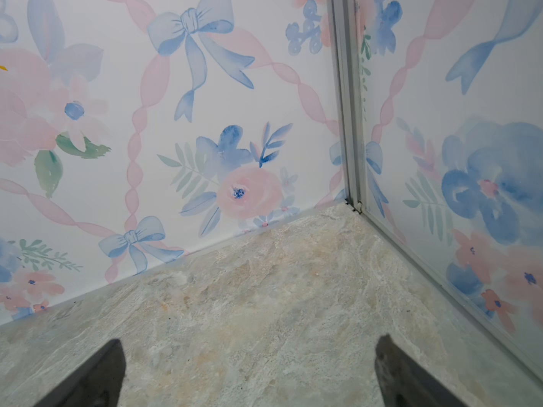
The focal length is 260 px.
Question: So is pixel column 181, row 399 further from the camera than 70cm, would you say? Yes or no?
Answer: no

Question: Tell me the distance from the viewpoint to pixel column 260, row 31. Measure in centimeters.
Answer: 43.8cm

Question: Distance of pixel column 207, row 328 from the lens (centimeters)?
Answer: 41.5cm

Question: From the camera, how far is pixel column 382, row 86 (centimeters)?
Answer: 40.6cm

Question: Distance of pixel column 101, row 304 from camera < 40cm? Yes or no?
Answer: no

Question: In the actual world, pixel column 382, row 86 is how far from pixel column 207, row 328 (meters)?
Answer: 0.450m

